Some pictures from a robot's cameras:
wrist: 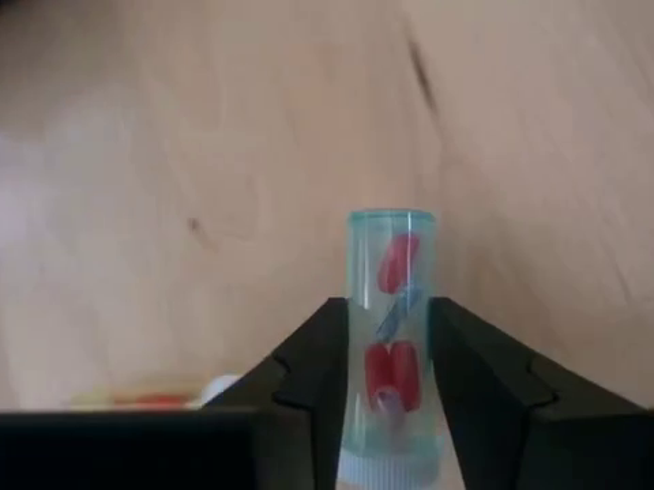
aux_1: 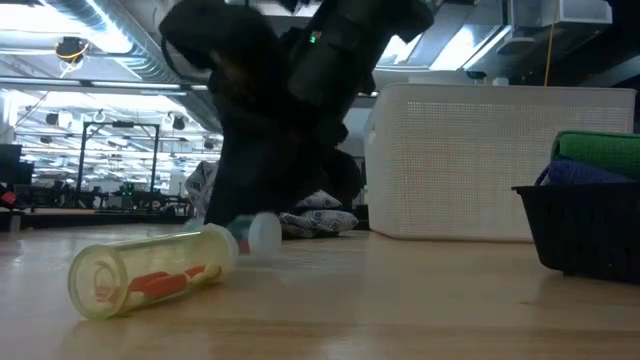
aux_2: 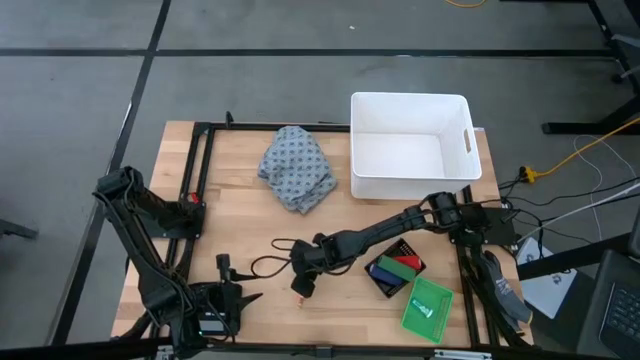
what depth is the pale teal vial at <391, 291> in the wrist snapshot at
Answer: Approximately 10.2cm.
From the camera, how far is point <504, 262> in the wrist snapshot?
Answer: Approximately 11.6cm.
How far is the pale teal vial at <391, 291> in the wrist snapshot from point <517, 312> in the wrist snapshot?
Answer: Approximately 3.8cm.
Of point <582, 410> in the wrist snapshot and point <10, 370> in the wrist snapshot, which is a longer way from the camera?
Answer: Point <10, 370> in the wrist snapshot.
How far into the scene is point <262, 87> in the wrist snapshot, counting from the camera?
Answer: Approximately 14.5cm.
